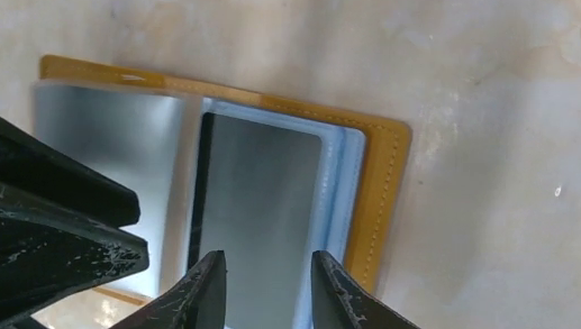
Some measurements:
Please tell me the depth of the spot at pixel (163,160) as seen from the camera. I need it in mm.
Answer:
202
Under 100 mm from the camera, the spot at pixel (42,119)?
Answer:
No.
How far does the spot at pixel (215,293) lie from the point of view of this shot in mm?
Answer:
114
